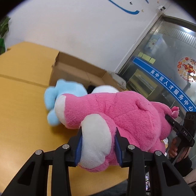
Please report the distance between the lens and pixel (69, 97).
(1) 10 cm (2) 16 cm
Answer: 2
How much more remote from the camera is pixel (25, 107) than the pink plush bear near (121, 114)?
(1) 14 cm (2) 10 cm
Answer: 2
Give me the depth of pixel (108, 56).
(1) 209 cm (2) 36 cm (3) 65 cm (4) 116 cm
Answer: 4
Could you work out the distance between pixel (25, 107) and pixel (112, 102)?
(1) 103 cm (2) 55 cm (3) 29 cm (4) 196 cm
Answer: 3
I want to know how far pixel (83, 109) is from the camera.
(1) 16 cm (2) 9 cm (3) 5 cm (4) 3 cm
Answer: 1
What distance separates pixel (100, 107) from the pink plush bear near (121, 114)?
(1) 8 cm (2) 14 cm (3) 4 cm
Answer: 3
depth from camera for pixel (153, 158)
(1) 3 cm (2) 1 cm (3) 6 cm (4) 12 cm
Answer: 3
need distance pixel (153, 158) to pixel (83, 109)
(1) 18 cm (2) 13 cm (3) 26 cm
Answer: 2
